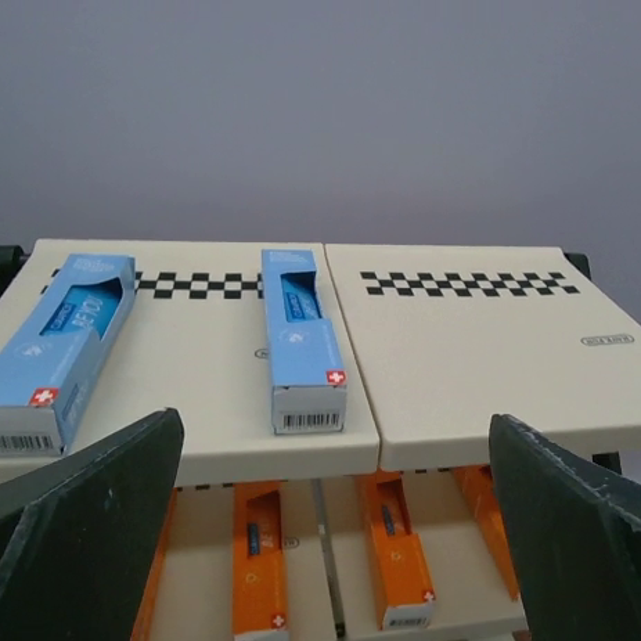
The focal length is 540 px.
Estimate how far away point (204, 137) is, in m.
0.46
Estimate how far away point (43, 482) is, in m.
0.09
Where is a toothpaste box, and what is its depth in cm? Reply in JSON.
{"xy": [24, 409], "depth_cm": 22.8}
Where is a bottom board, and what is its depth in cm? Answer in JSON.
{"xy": [472, 609], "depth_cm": 41.9}
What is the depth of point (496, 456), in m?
0.14
